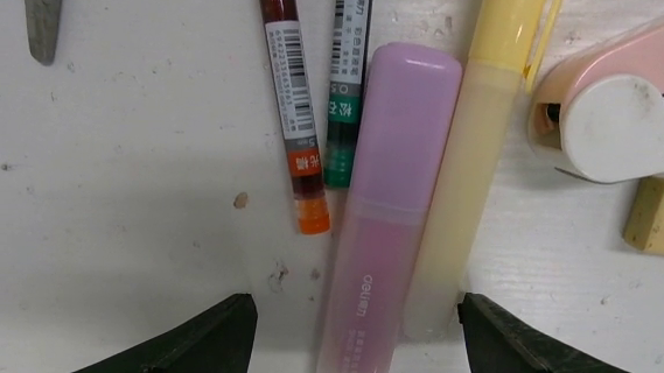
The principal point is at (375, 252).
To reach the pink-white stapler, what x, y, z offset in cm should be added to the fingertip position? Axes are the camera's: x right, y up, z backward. (6.8, 5.1, 4.4)
